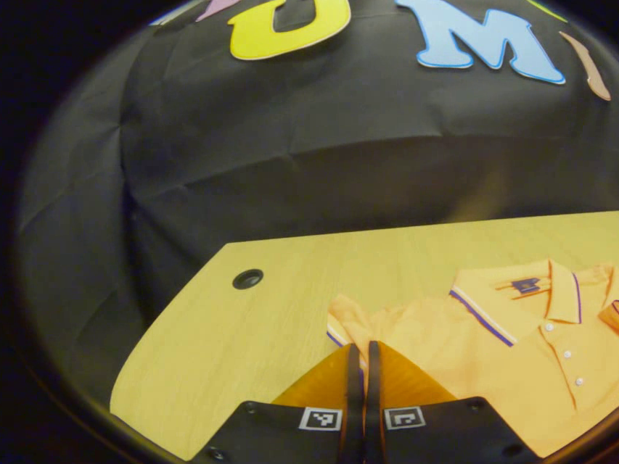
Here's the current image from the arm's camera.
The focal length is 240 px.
Operator: Point to the table, then give the depth in cm. Return JSON.
Robot: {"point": [224, 337], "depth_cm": 27.1}
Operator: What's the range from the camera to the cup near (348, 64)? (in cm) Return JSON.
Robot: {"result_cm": null}
Operator: Where along the depth axis is the spot at pixel (300, 88), counting from the camera? (in cm) Return JSON.
Robot: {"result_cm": 43.0}
Operator: Need to know the nearer one: the spot at pixel (273, 218) or the shirt near (536, 351). Return JSON.
Robot: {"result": "shirt near (536, 351)"}
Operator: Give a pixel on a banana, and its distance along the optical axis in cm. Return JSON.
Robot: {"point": null, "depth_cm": null}
